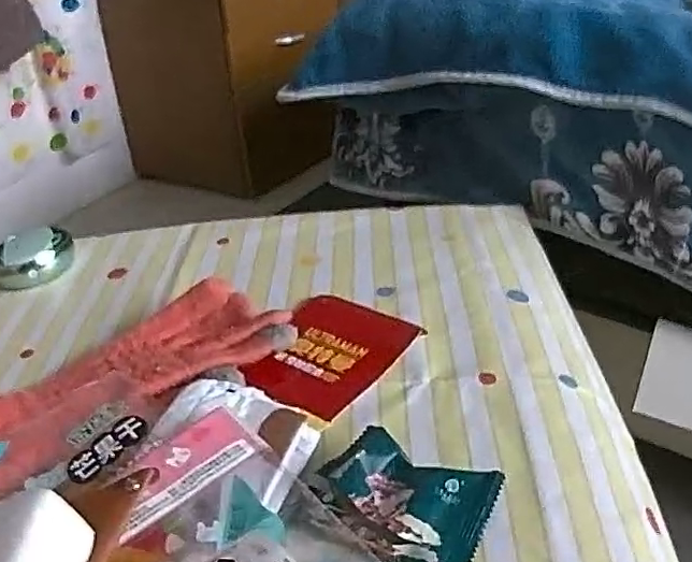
Find the distance between the teal wrapper at (408,501) and the camera. Give it in centimeters.
=> 24.4 cm or so.
If I'm looking through this camera, how far away is the yellow striped table at (600,465) in centimeters?
=> Looks like 27.7 cm.
Going by depth from the camera, is the red packet at (339,358) the nearer one relative to the point at (689,120)?
=> Yep.
What's the depth of the point at (44,52) in this frame in centimeters?
=> The camera is 139.4 cm from the point at (44,52).
Which one is closer to the lens, the point at (125,2) or the point at (430,347), in this image?
=> the point at (430,347)
Check whether the point at (88,62) lies at a greater depth than the point at (127,500).
=> Yep.
Let me know the depth of the point at (23,4). Give it in centimeters.
=> Maybe 116.2 cm.
